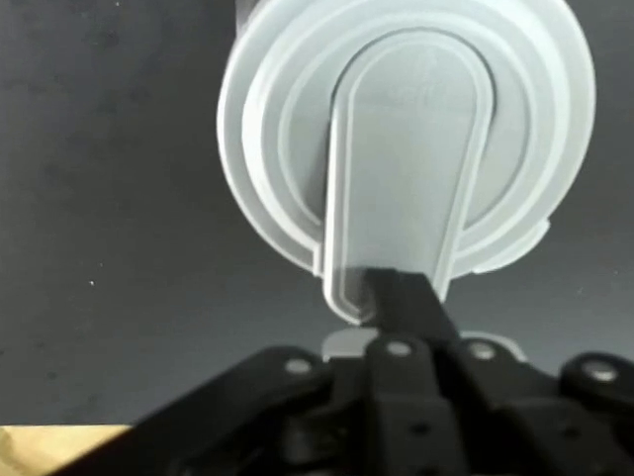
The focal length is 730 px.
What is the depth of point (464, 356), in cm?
12.7
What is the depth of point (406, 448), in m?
0.09
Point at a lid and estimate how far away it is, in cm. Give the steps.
Pixel: (407, 105)
Edge pixels: (235, 197), (578, 25)
Size in pixels = √((578 − 235)² + (197 − 25)²) = 384 px
Real size ≈ 8.7 cm
Distance = focal length × real size / size in pixels = 730 × 8.7 / 384 = 16.5 cm
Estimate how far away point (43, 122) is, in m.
0.42
